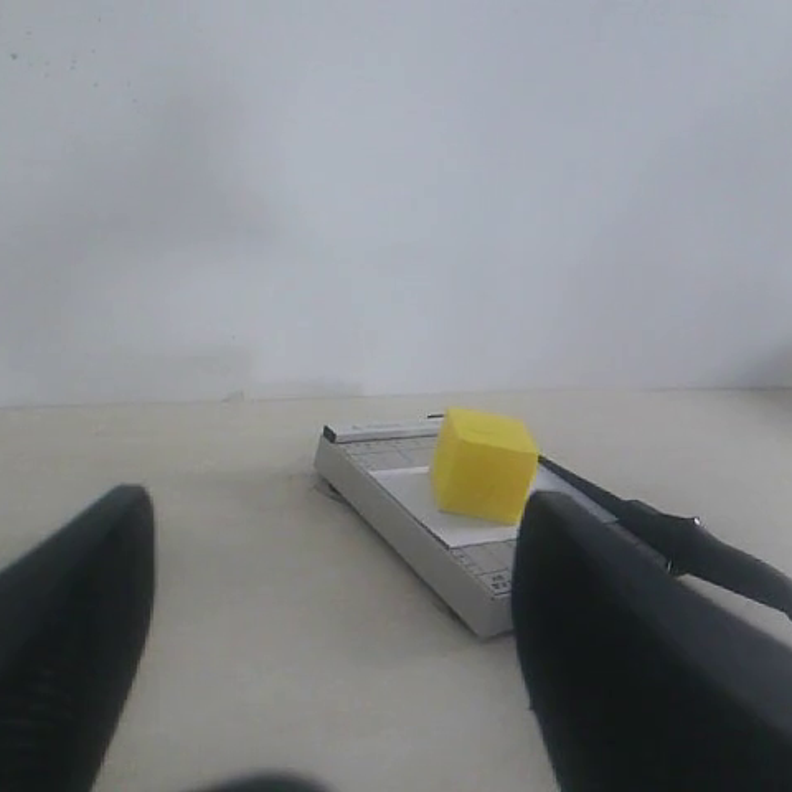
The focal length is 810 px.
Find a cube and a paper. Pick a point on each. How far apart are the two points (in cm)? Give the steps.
Cube: pixel (485, 461), depth ≈ 58.1 cm
Paper: pixel (408, 485), depth ≈ 62.4 cm
Gap in the image plane ≈ 5.8 cm
Depth gap = 62.4 - 58.1 = 4.3 cm
Total distance = √(gap in the image plane² + depth gap²) = √(5.8² + 4.3²) = 7.2 cm
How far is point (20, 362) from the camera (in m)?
0.678
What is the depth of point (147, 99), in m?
0.639
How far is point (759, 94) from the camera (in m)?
0.947
